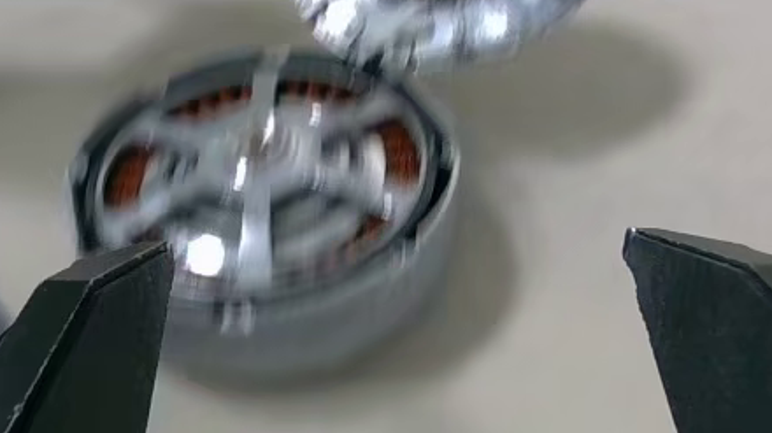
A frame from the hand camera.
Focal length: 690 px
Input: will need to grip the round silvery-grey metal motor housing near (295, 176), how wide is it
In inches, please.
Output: 3.3in
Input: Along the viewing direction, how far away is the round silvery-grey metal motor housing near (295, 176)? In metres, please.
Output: 0.159m
